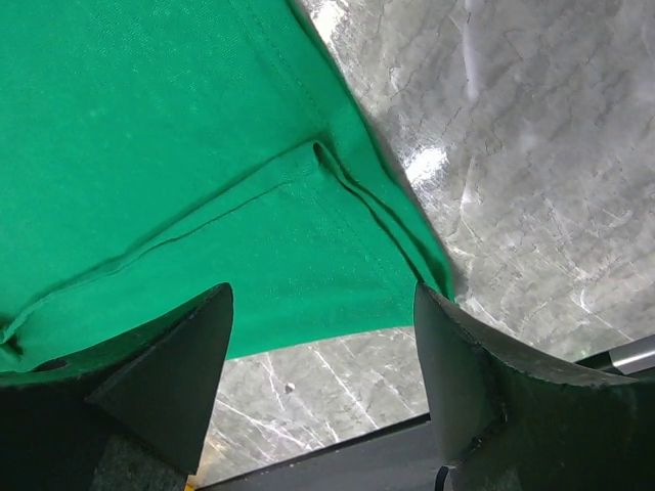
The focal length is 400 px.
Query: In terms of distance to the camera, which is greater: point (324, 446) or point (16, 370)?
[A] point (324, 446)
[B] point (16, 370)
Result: B
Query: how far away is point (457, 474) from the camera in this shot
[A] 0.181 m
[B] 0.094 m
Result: B
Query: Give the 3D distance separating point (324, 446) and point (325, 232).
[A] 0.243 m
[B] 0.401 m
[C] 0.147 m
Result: A
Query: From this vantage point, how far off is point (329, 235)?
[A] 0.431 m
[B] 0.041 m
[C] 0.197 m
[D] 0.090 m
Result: C
